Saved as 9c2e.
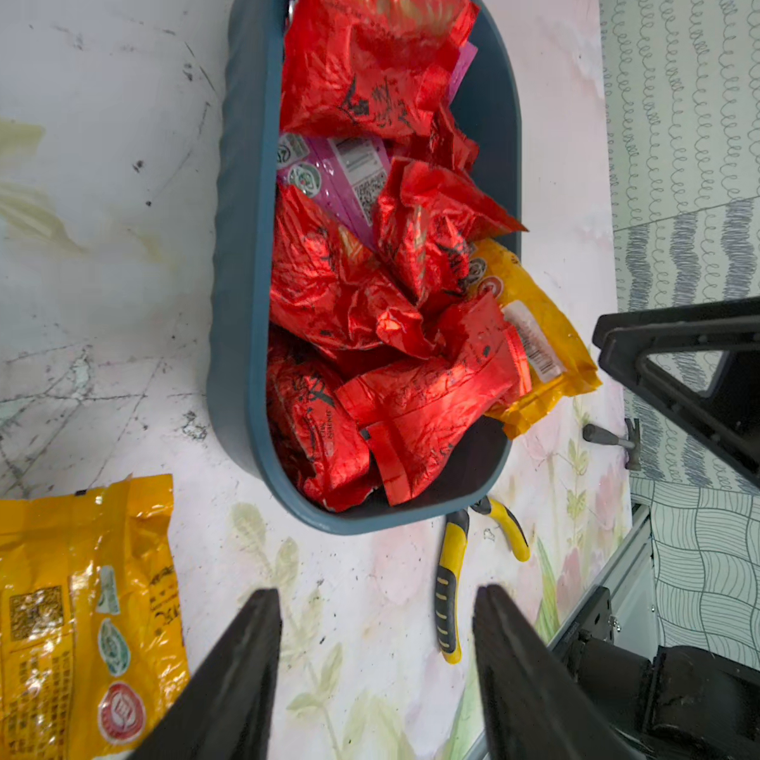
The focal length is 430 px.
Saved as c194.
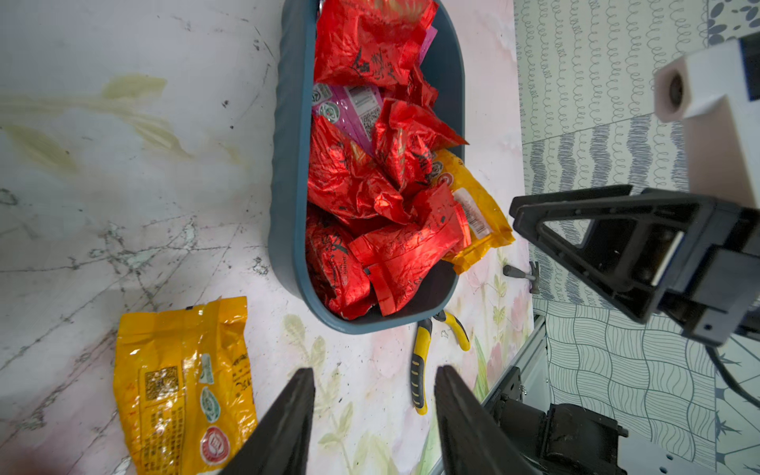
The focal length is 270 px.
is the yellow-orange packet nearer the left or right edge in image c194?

Left.

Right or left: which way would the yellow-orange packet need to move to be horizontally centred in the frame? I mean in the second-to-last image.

Right.

